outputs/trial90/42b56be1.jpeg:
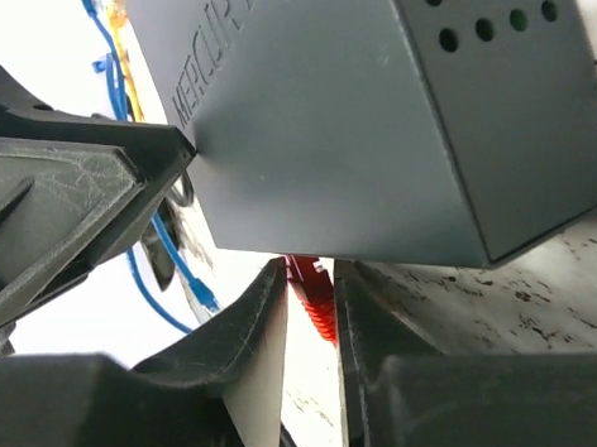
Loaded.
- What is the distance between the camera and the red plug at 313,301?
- 0.151 meters
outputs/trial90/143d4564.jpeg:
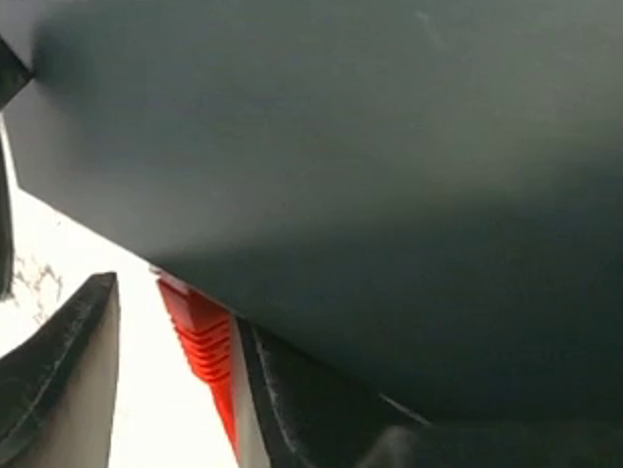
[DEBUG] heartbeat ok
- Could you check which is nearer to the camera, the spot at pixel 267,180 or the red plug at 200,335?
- the spot at pixel 267,180
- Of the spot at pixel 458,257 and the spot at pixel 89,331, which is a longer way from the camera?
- the spot at pixel 89,331
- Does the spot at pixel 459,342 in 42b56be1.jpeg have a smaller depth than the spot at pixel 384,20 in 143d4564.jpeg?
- no
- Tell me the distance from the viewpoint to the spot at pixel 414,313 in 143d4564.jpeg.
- 0.080 meters
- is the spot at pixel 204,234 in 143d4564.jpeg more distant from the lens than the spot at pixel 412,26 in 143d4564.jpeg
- yes
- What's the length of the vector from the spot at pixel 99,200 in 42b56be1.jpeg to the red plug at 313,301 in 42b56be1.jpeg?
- 0.069 meters
